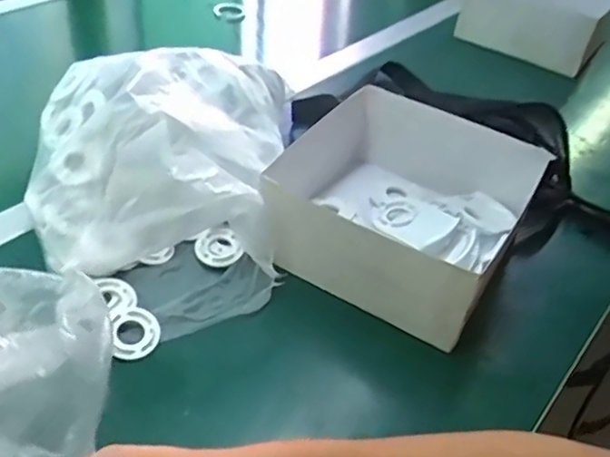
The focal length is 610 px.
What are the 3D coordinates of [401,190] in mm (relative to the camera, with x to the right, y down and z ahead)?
(104, -40, 653)

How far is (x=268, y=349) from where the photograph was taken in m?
0.571

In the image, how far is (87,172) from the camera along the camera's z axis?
0.531 metres

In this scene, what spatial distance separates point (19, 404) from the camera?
0.310 meters

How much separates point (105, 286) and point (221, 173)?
137 millimetres

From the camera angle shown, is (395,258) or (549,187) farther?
(549,187)

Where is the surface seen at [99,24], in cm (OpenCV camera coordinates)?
(-78.1, -77.7, 230.9)

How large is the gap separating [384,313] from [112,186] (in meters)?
0.252

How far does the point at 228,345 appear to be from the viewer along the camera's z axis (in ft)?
1.897

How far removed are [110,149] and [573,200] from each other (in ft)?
1.536

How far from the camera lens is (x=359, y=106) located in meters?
0.675

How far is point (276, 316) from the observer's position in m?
0.559

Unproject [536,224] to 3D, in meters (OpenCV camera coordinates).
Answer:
(0.232, -0.004, 0.611)

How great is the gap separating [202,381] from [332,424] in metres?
0.131

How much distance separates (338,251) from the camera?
507 mm

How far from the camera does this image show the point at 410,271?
0.481 metres

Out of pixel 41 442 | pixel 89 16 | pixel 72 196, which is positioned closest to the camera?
pixel 41 442

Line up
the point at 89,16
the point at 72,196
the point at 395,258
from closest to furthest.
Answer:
1. the point at 395,258
2. the point at 72,196
3. the point at 89,16

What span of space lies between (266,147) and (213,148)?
7.2 centimetres

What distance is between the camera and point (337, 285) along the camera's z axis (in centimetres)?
53.4

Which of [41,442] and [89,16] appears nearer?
[41,442]

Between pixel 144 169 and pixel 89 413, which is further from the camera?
pixel 144 169

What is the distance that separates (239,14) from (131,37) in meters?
1.548
